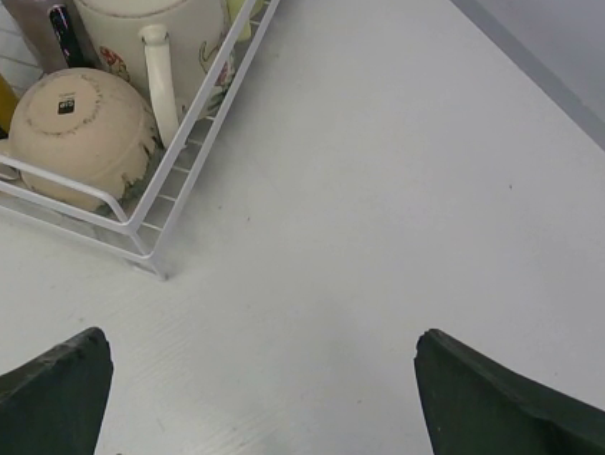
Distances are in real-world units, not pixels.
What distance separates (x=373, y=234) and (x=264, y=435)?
0.181 meters

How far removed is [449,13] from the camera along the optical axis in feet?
1.864

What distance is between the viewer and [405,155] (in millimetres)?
495

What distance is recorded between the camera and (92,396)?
129mm

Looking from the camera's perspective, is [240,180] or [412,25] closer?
[240,180]

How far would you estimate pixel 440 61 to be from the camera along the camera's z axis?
0.542m

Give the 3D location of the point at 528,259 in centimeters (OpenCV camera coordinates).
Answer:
(17.9, 2.6, 45.3)

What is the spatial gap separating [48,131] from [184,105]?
108mm

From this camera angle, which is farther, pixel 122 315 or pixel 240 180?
pixel 240 180

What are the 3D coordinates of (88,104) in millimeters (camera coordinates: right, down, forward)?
(-135, -77, 351)

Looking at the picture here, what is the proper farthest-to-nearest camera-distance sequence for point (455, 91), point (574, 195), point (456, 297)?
point (455, 91)
point (574, 195)
point (456, 297)

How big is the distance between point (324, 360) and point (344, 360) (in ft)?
0.049

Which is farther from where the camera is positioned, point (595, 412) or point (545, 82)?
point (545, 82)

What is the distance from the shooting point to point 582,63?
20.27 inches

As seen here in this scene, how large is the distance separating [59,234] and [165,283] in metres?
0.103

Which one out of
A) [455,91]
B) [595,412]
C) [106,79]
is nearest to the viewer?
[595,412]

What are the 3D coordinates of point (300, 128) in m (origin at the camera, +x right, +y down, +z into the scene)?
(-0.003, -0.087, 0.508)

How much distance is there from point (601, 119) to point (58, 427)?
54.0 cm

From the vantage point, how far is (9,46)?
54.8 cm

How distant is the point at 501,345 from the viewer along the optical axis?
421 mm

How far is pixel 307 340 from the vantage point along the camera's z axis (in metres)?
0.422

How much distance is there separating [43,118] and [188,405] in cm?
22.1

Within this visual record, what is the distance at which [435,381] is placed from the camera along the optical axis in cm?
13.3
